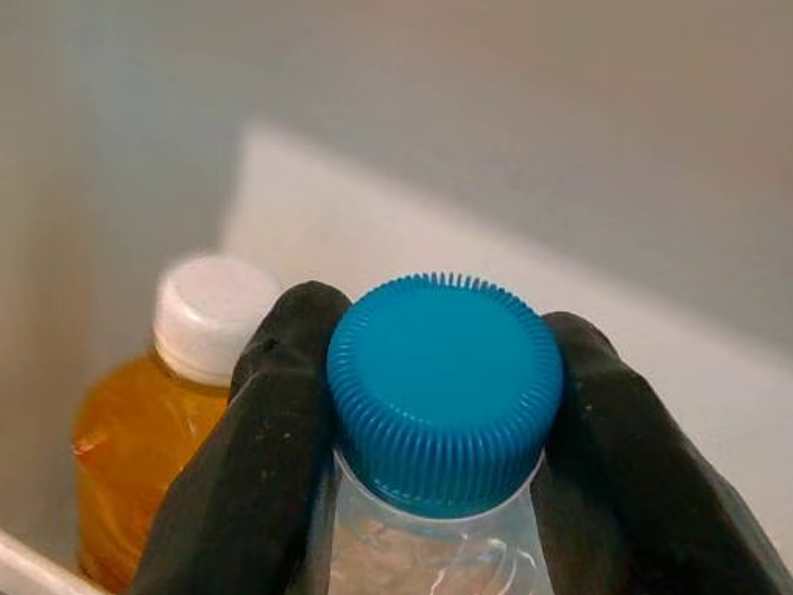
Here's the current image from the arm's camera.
Find the distance between the blue cap and the camera.
Answer: 76 mm
I'd like to know the width of the blue cap.
Answer: 27 mm
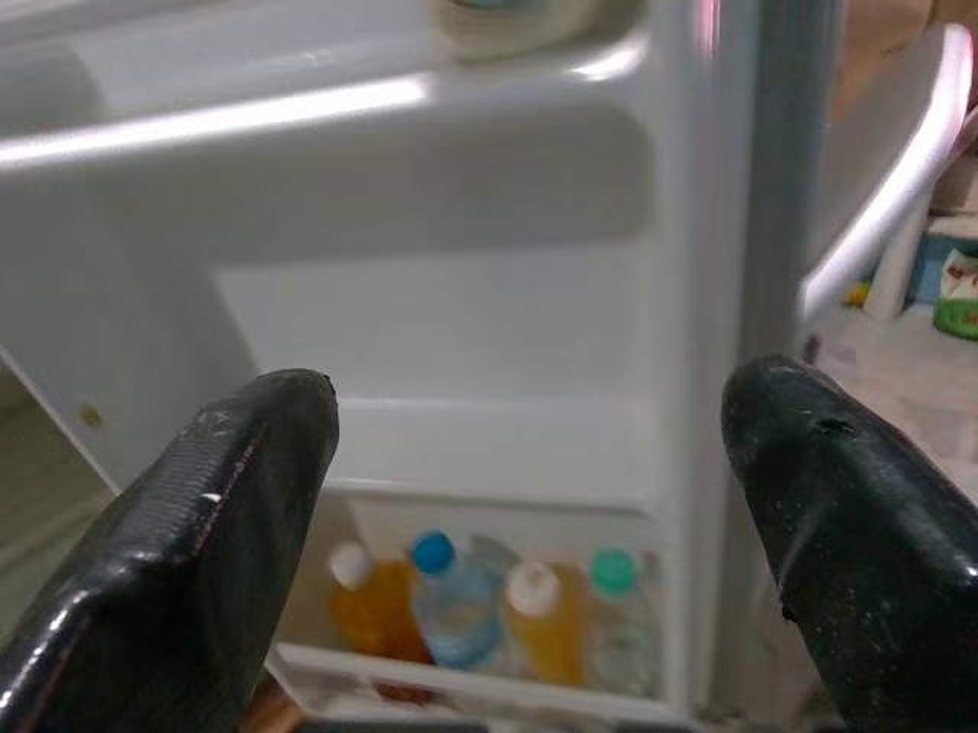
Find the distance between the bottle located at (541, 591) and the camera.
Answer: 485 mm
I'd like to know the width of the bottle located at (541, 591).
Answer: 57 mm
